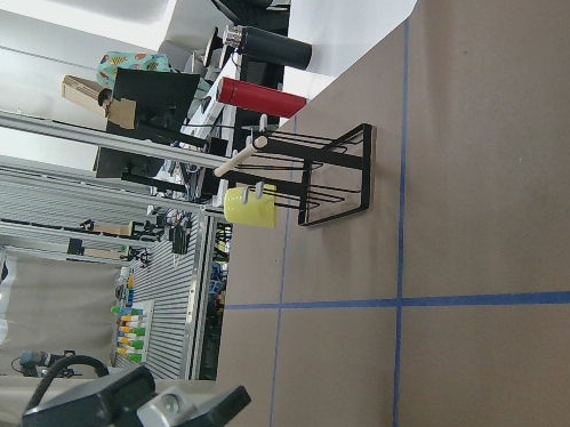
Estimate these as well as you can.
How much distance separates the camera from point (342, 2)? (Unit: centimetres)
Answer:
124.3
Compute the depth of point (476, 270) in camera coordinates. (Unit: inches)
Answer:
21.3
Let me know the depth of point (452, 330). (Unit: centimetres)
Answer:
56.1
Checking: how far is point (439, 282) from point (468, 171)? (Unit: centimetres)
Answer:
12.8
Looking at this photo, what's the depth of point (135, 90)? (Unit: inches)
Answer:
81.8
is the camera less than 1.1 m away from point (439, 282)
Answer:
yes
